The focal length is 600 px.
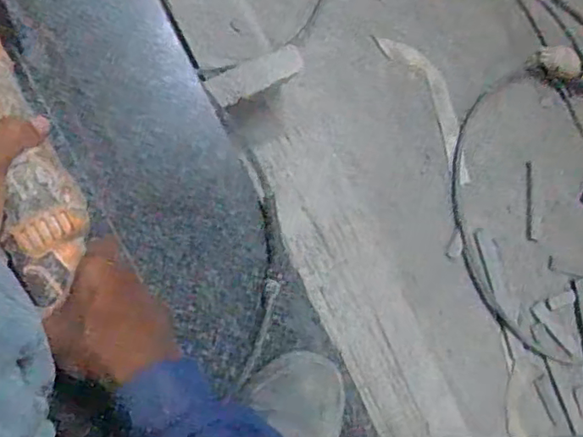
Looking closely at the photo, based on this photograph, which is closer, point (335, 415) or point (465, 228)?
point (335, 415)

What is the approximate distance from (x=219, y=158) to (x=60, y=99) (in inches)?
6.06

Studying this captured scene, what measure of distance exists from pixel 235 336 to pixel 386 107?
1.214 feet

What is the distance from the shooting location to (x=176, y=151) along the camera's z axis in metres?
0.59

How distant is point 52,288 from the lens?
439 millimetres

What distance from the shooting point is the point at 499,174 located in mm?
804

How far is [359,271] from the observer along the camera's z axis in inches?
25.47

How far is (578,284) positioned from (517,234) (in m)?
0.12

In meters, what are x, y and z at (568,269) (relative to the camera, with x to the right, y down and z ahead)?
(0.388, 0.072, 0.827)

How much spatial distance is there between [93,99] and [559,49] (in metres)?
0.59

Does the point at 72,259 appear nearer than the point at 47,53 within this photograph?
Yes

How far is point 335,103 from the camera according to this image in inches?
30.16

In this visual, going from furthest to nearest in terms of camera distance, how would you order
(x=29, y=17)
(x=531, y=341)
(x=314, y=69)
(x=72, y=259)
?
(x=531, y=341) > (x=314, y=69) > (x=29, y=17) > (x=72, y=259)

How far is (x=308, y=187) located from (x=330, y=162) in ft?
0.12

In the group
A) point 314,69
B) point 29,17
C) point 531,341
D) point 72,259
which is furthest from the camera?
point 531,341

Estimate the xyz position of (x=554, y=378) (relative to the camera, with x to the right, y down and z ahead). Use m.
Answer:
(0.372, 0.227, 0.835)

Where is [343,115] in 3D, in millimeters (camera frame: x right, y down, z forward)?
(67, -133, 768)

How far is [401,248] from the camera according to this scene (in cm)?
79.0

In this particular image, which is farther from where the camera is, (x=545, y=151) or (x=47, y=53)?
(x=545, y=151)

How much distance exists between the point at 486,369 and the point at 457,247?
0.585ft

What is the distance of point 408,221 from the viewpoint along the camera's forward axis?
78.6 cm

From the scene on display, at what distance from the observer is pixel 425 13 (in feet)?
2.58

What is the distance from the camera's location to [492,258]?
0.82m
